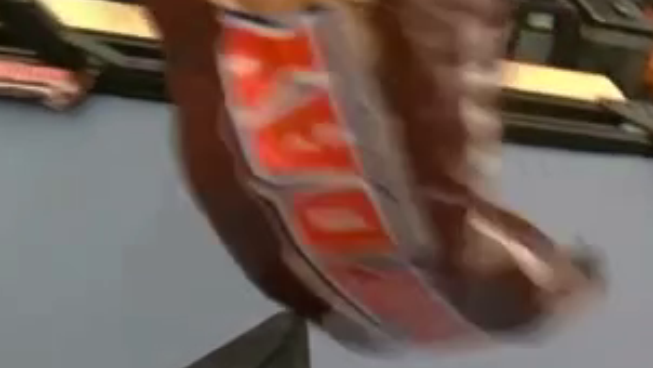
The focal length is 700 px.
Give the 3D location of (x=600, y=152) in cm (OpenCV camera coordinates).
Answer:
(24.5, -2.9, 60.0)

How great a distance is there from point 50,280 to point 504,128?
14.47 inches

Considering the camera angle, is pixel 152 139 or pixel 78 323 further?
pixel 152 139

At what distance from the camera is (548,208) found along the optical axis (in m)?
0.513

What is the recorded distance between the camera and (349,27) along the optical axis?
3.11 inches

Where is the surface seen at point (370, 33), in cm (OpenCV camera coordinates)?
(0.5, -1.7, 7.9)

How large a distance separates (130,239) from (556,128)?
0.363m

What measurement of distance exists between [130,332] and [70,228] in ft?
0.301

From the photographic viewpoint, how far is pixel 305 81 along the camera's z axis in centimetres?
8.2

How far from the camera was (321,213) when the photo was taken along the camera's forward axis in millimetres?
88

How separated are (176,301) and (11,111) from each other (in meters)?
0.221

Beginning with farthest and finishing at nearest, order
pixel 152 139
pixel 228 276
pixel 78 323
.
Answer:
pixel 152 139 > pixel 228 276 > pixel 78 323

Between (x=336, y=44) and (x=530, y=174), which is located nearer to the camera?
(x=336, y=44)

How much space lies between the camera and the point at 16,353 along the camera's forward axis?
1.145 feet

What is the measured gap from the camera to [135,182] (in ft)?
1.549

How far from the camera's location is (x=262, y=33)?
82 mm

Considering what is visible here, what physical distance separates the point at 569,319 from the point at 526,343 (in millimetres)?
42

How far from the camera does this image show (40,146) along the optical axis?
1.618 feet

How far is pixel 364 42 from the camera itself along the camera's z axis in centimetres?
7.9

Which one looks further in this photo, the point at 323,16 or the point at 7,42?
the point at 7,42

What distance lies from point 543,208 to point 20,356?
0.352 m

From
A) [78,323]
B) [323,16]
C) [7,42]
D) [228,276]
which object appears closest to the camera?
[323,16]

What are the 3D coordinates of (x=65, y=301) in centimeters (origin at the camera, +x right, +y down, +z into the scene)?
(-13.1, 6.1, 38.0)
